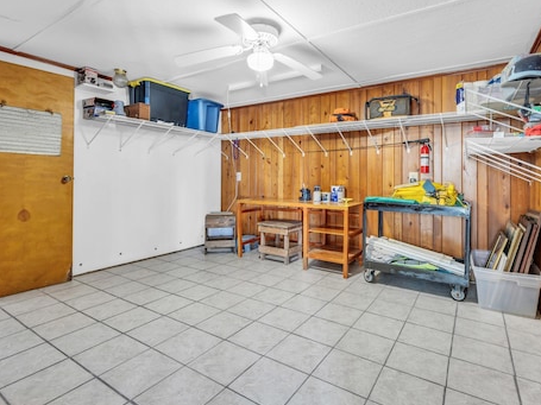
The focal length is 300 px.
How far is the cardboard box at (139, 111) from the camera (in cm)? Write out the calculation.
Opposite edges: (124, 111), (150, 111)
Actual size ≈ 30.5 cm
Size in pixels = 150 - 124 = 26 px
Depth = focal length × actual size / size in pixels = 300 × 30.5 / 26 = 351.9 cm
